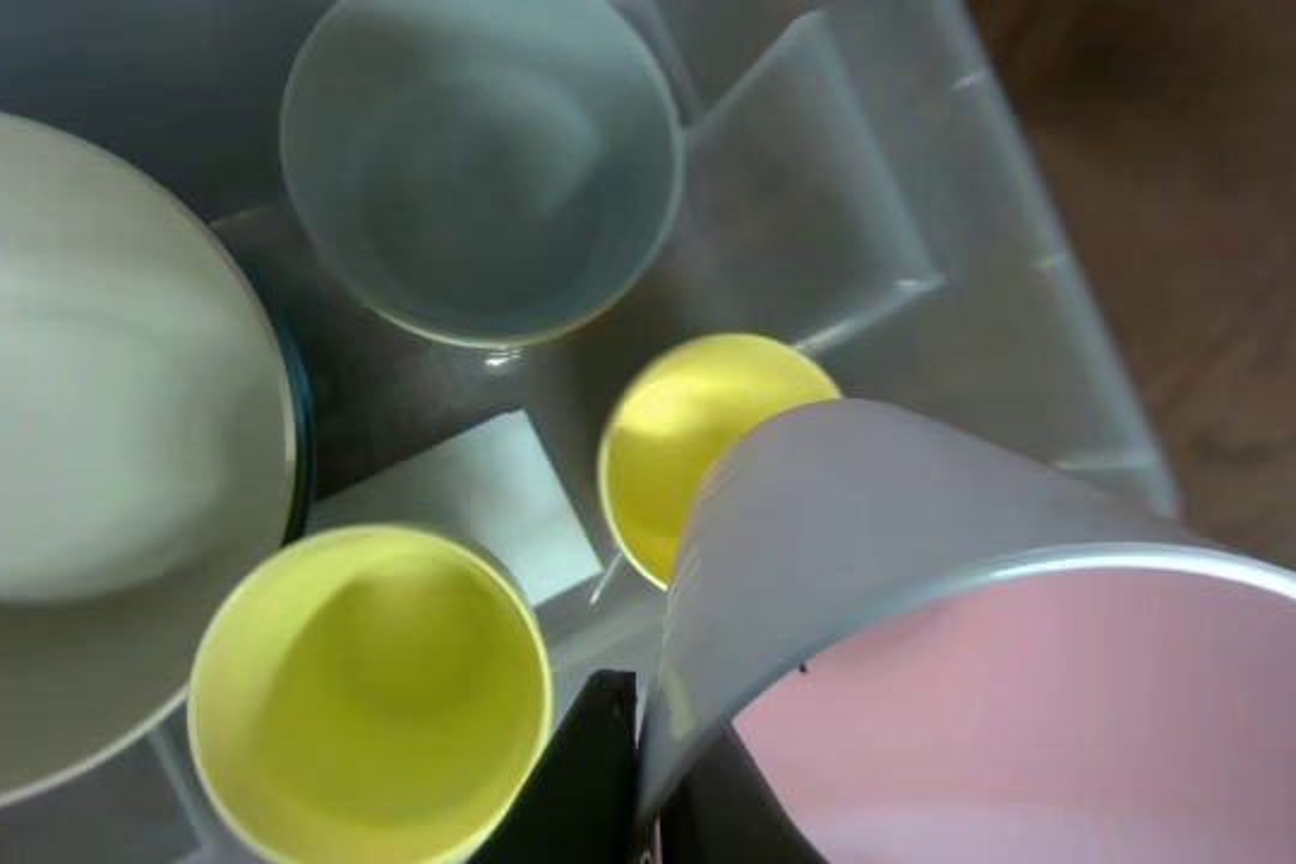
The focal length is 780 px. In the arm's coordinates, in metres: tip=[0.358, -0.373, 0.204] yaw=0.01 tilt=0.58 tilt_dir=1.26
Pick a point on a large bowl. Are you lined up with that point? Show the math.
Large bowl: pixel (78, 442)
Where the gripper would land: (518, 568)
Gap right in the picture ≈ -0.142 m
Gap up in the picture ≈ 0.041 m
Picture right, in the arm's axes = (cos(yaw), sin(yaw)) = (cos(0.01), sin(0.01)) = (1.000, 0.010)
Picture up, in the arm's axes = (-sin(yaw), cos(yaw)) = (-0.010, 1.000)
Move = gap right × picture right + gap up × picture up = -0.142 × (1.000, 0.010) + 0.041 × (-0.010, 1.000) = (-0.142, 0.040) m
Target = tip + move = (0.358, -0.373) + (-0.142, 0.040) = (0.216, -0.333) m
Length of the move = √((-0.142)² + 0.040²) = 0.148 m
Lined up (within 0.02 m)? 0.148 ≥ 0.02, so no
